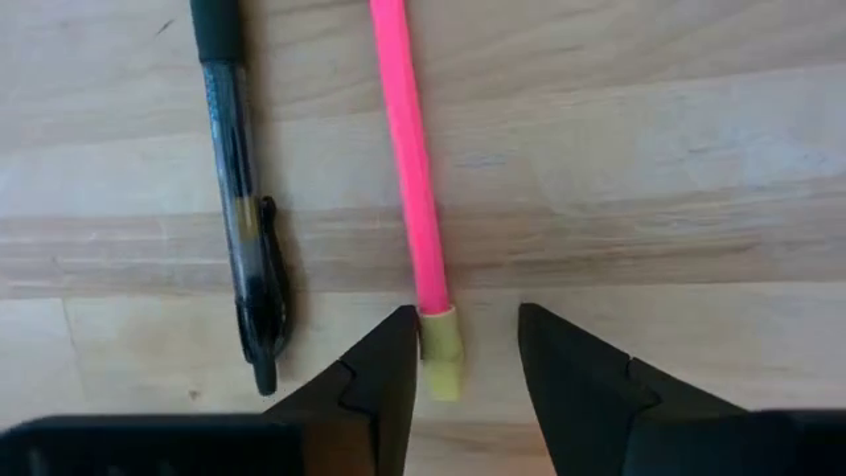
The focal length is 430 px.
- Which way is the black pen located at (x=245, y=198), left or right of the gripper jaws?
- I'm going with left.
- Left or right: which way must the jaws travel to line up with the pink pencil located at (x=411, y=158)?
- Pretty sure it's left.
